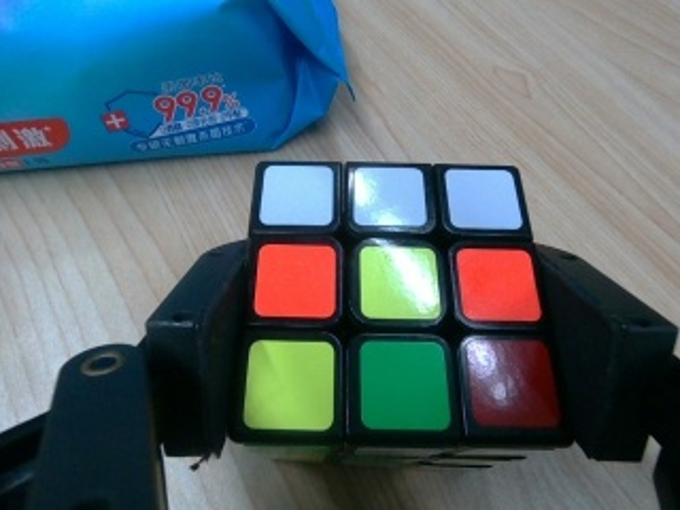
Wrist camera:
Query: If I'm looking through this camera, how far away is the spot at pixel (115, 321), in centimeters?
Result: That's 13.5 cm.
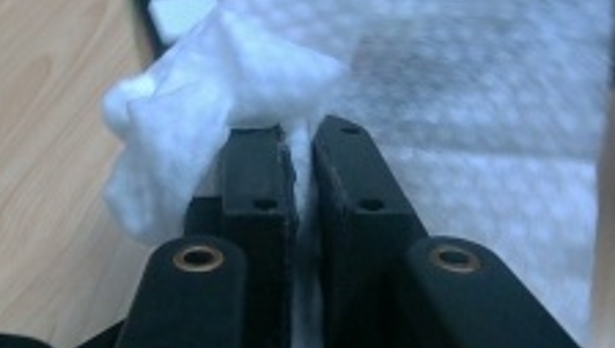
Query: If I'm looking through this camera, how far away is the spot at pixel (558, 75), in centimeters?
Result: That's 10.1 cm.
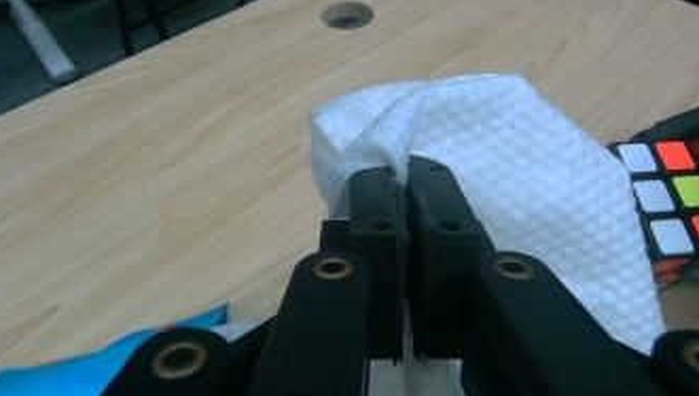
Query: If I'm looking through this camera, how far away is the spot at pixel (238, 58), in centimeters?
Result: That's 39.4 cm.
